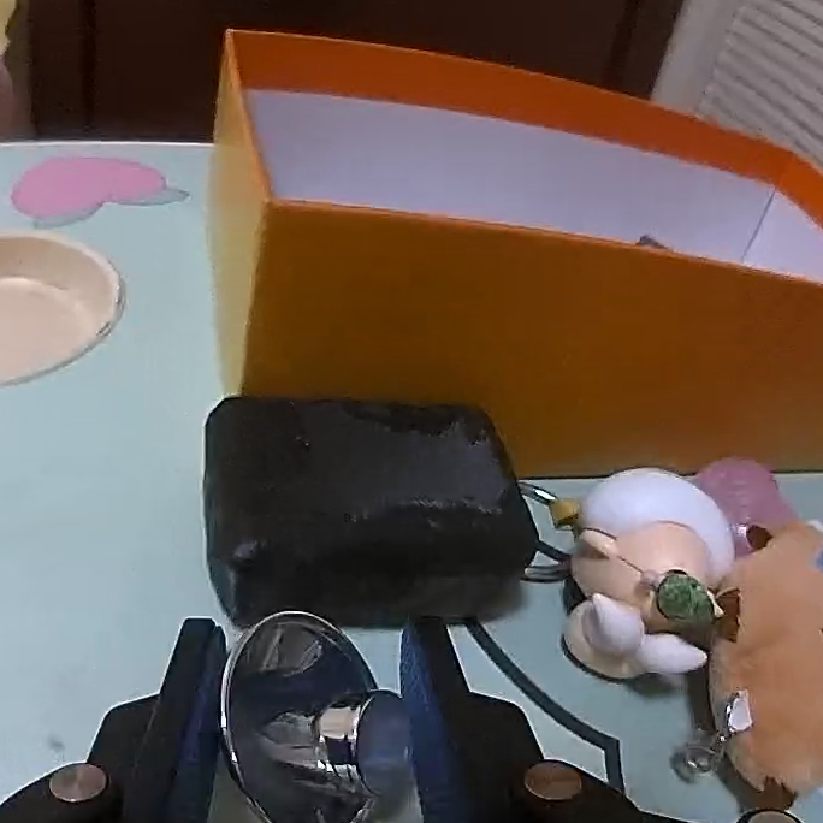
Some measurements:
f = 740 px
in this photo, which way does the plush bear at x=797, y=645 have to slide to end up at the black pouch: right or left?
left
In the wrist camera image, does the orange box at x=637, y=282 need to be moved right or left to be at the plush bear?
right
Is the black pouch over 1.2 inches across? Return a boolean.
True
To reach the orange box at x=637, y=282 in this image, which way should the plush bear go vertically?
up
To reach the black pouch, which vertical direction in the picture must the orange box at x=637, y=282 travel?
down
